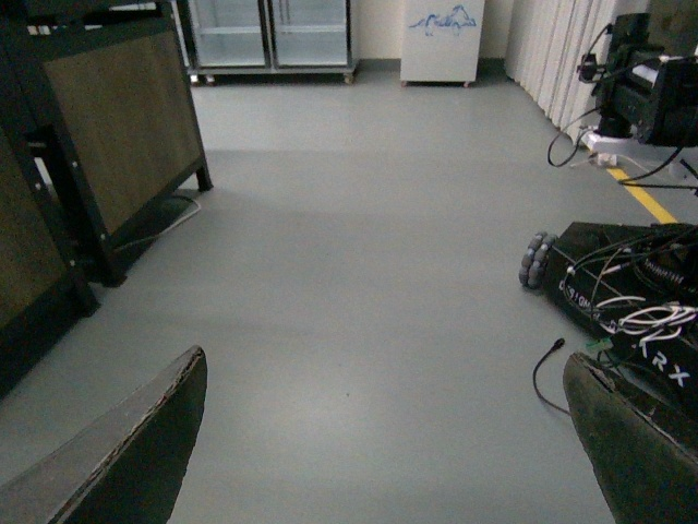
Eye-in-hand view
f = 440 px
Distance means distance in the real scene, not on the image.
The distance of pixel (193, 385) from pixel (634, 457) is about 8.5 centimeters.
Looking at pixel (47, 251) and pixel (203, 394), the one further back is pixel (47, 251).
The straight-line distance between pixel (47, 251) and pixel (203, 394) is 112.3 centimeters.
The range from the camera to pixel (32, 117) is 94.6 centimeters.
Of pixel (624, 360) and pixel (634, 457), the one sitting further away is pixel (624, 360).
